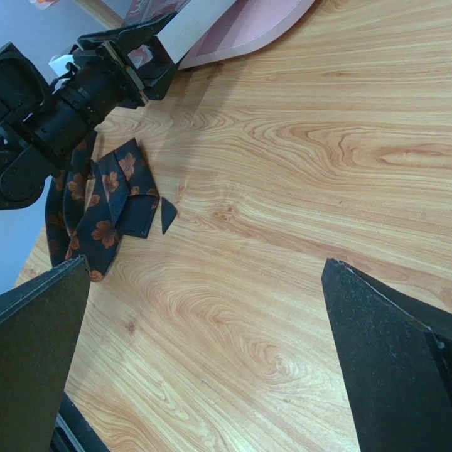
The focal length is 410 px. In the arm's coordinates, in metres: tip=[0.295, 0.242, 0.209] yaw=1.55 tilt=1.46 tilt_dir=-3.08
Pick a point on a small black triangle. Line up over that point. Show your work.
Small black triangle: at (167, 208)
Going straight down, the gripper lands at: (386, 363)
Gap right in the picture ≈ -0.216 m
Gap up in the picture ≈ 0.218 m
Picture right, in the arm's axes = (cos(yaw), sin(yaw)) = (cos(1.55), sin(1.55)) = (0.021, 1.000)
Picture up, in the arm's axes = (-sin(yaw), cos(yaw)) = (-1.000, 0.021)
Move = gap right × picture right + gap up × picture up = -0.216 × (0.021, 1.000) + 0.218 × (-1.000, 0.021) = (-0.223, -0.211) m
Goal = tip + move = (0.295, 0.242) + (-0.223, -0.211) = (0.072, 0.031) m
Distance to move = √((-0.223)² + (-0.211)²) = 0.307 m
Lined up already (within 0.02 m)? 0.307 ≥ 0.02, so no
